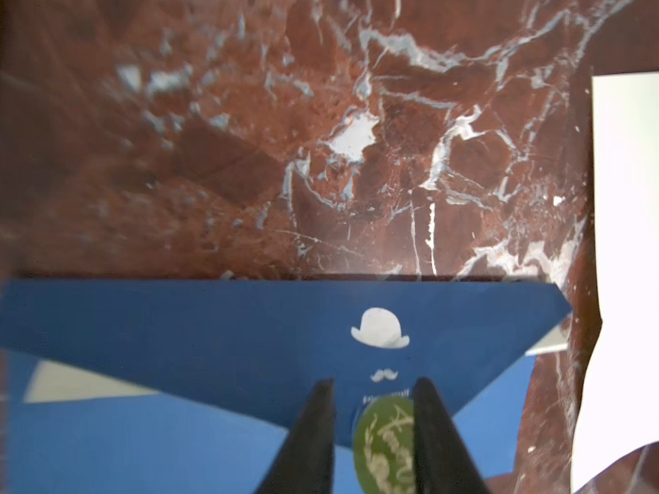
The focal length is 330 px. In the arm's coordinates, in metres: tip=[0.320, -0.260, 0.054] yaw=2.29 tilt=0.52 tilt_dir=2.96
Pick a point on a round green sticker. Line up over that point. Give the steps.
Round green sticker: at (383, 439)
Where the gripper would land: (353, 363)
Offset right in the image: about 0.001 m
Offset up in the image: about -0.009 m
Image right, in the arm's axes = (cos(yaw), sin(yaw)) = (cos(2.29), sin(2.29)) = (-0.659, 0.752)
Image up, in the arm's axes = (-sin(yaw), cos(yaw)) = (-0.752, -0.659)
Move = offset right * image right + offset up * image up = 0.001 * (-0.659, 0.752) + (-0.009) * (-0.752, -0.659) = (0.006, 0.007) m
Target = tip + move = (0.320, -0.260) + (0.006, 0.007) = (0.326, -0.253) m
Distance to move = sqrt(0.006^2 + 0.007^2) = 0.009 m
Lined up already (within 0.02 m)? 0.009 < 0.02, so yes
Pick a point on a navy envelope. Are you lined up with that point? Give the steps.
Navy envelope: at (267, 320)
Where the gripper would land: (353, 363)
Offset right in the image: about -0.026 m
Offset up in the image: about 0.015 m
Image right, in the arm's axes = (cos(yaw), sin(yaw)) = (cos(2.29), sin(2.29)) = (-0.659, 0.752)
Image up, in the arm's axes = (-sin(yaw), cos(yaw)) = (-0.752, -0.659)
Move = offset right * image right + offset up * image up = -0.026 * (-0.659, 0.752) + 0.015 * (-0.752, -0.659) = (0.006, -0.029) m
Target = tip + move = (0.320, -0.260) + (0.006, -0.029) = (0.326, -0.289) m
Distance to move = sqrt(0.006^2 + (-0.029)^2) = 0.030 m
Lined up (within 0.02 m)? 0.030 >= 0.02, so no
